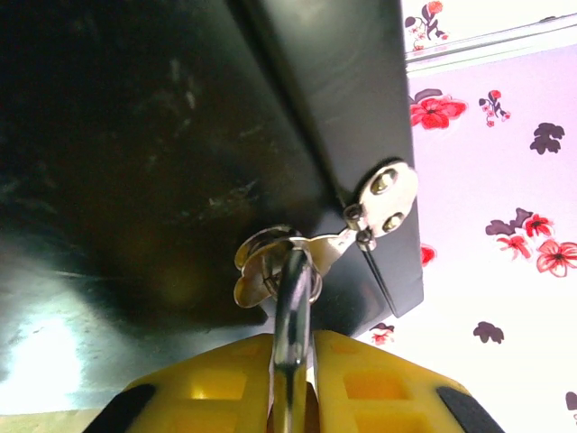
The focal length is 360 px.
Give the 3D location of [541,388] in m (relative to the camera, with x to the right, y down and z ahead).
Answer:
(0.373, 0.253, 0.517)

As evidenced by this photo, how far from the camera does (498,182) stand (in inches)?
23.60

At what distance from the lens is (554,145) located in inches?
22.98

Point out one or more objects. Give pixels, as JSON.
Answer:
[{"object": "hasp", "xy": [383, 194]}]

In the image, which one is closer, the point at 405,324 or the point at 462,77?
the point at 405,324

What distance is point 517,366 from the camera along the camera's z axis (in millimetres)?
532

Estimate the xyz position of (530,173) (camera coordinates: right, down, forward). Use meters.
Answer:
(0.404, -0.071, 0.586)

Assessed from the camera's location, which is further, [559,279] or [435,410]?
[559,279]

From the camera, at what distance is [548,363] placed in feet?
1.711

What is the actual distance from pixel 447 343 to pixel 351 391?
589 millimetres

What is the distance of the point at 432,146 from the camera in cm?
65.0

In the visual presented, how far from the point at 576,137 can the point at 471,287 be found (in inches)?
11.79

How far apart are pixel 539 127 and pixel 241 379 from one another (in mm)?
710

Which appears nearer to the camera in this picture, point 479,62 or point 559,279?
point 559,279

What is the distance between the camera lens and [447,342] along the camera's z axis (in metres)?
0.570

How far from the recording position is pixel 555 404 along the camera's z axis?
50.8cm

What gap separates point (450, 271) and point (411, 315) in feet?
0.325

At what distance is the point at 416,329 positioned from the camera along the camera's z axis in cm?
58.9
